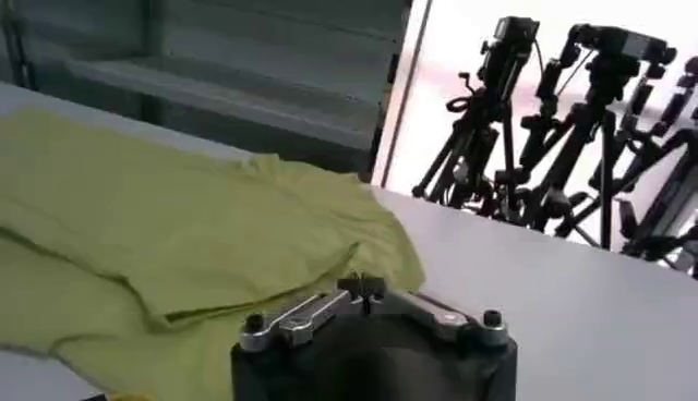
Of the spot at pixel [139, 216] and the spot at pixel [273, 195], which lies nearer to the camera?
=> The spot at pixel [139, 216]
Of the spot at pixel [331, 70] and the T-shirt located at [187, 235], which lies nearer to the camera?
=> The T-shirt located at [187, 235]
Of the spot at pixel [580, 255] and the spot at pixel [616, 29], which lies nearer to the camera?
=> The spot at pixel [580, 255]
Of the spot at pixel [325, 217] and the spot at pixel [656, 74], which lies nearer to the camera?
=> The spot at pixel [325, 217]
